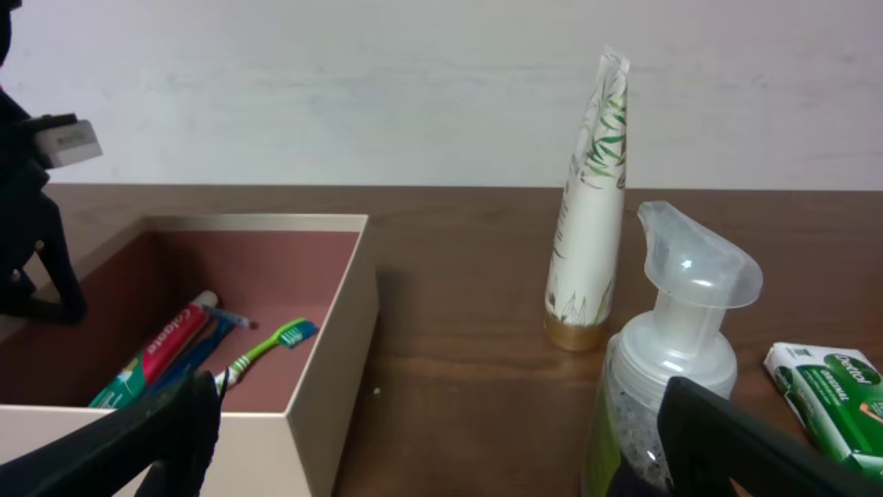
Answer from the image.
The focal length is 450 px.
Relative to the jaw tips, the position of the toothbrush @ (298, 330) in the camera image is higher.
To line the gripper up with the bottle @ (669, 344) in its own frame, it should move 8.4 centimetres right and 2.8 centimetres down.
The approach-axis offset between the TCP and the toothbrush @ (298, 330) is 22.5 centimetres.
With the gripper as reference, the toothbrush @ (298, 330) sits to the left.
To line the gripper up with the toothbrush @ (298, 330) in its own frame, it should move 11.3 centimetres left and 13.9 centimetres down.
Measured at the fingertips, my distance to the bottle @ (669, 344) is 10.7 centimetres.
